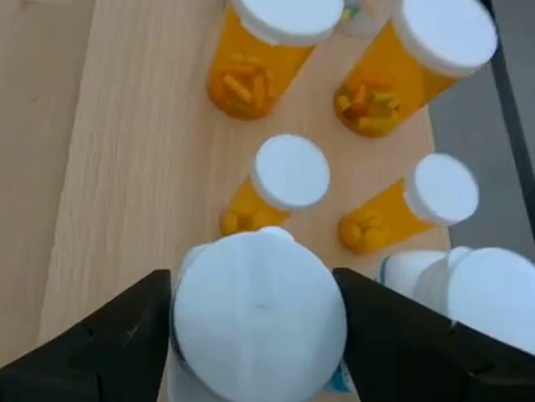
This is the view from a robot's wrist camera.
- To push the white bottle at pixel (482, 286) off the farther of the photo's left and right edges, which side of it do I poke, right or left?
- right
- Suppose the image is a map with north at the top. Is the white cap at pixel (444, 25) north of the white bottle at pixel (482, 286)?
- yes
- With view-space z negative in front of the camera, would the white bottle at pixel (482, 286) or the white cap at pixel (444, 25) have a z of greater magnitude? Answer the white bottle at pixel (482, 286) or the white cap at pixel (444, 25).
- the white cap
